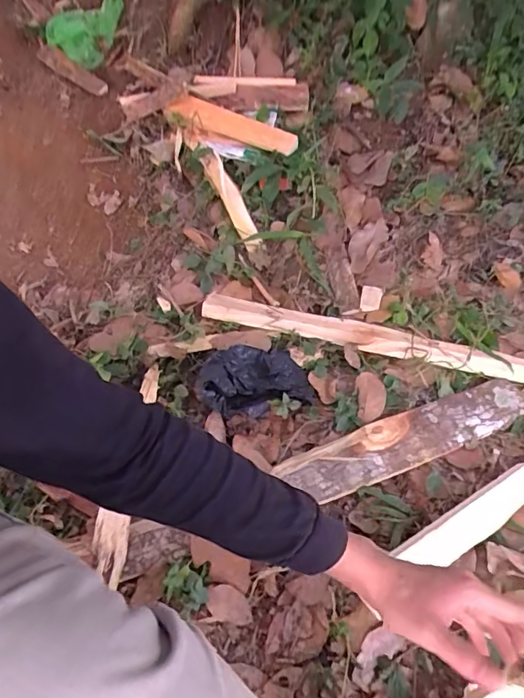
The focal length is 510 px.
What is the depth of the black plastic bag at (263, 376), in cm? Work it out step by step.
Opposite edges: (196, 394), (305, 370)
Real size: about 19.0 cm
Size in pixels = sqrt((305 - 196)^2 + (394 - 370)^2) = 112 px
Distance from the camera = focal length * real size / size in pixels = 510 * 19.0 / 112 = 86.5 cm
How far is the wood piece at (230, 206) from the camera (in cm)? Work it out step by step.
Opposite edges: (206, 154), (258, 247)
Real size: about 23.1 cm
Size in pixels = sqrt((258 - 206)^2 + (247 - 154)^2) = 107 px
Distance from the camera = focal length * real size / size in pixels = 510 * 23.1 / 107 = 110.1 cm
